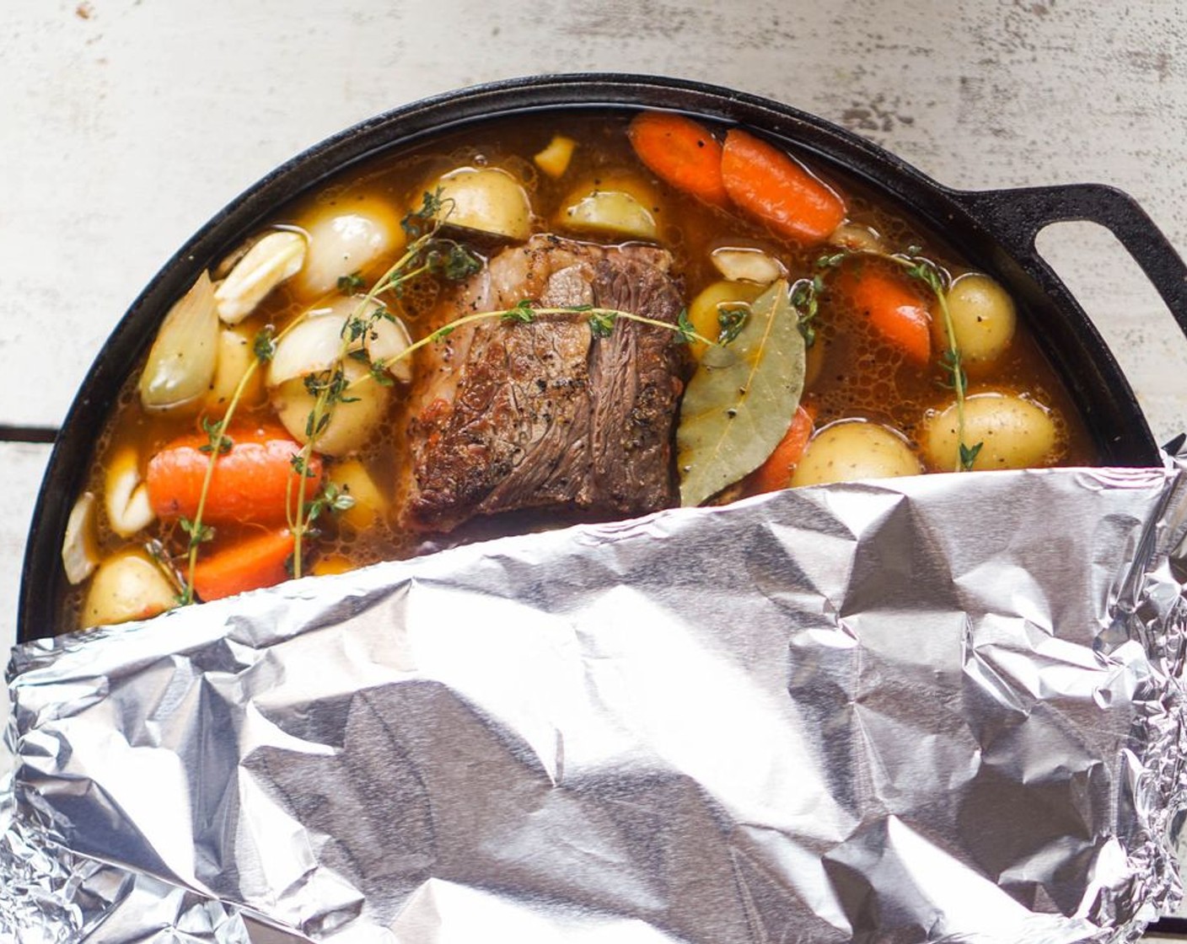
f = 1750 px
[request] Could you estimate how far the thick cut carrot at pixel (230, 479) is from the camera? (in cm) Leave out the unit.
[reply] 48.4
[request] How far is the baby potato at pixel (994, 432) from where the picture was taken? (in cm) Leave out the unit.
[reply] 49.1
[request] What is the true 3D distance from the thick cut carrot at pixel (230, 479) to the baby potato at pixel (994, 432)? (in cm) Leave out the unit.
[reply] 21.3
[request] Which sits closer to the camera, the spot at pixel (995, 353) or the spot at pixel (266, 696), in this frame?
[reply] spot at pixel (266, 696)
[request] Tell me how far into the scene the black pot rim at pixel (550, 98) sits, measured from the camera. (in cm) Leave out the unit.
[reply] 48.2
